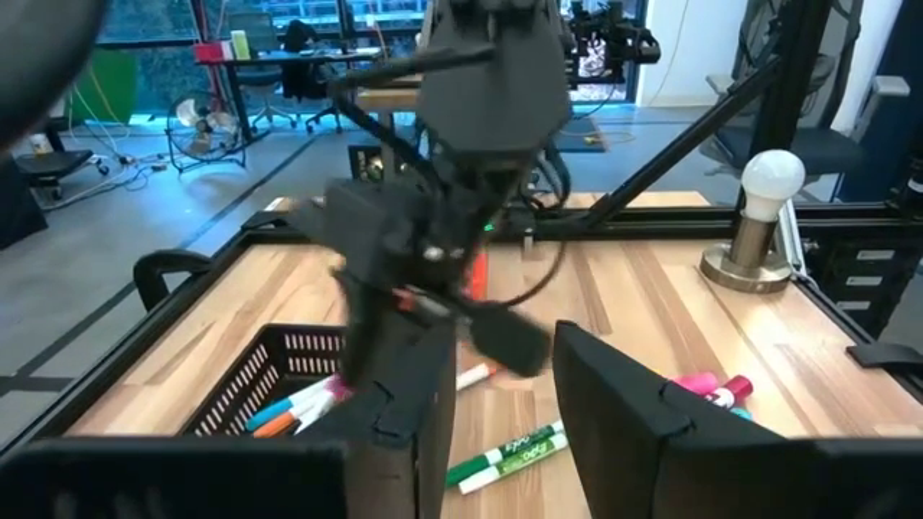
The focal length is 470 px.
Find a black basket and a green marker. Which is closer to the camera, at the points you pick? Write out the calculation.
Black basket: pixel (286, 361), depth ≈ 43.8 cm
Green marker: pixel (469, 467), depth ≈ 34.1 cm
Comparison: 34.1 < 43.8
Closer to the camera: green marker
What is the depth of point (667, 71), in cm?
397.8
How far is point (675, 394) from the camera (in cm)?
7.0
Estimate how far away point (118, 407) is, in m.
0.419
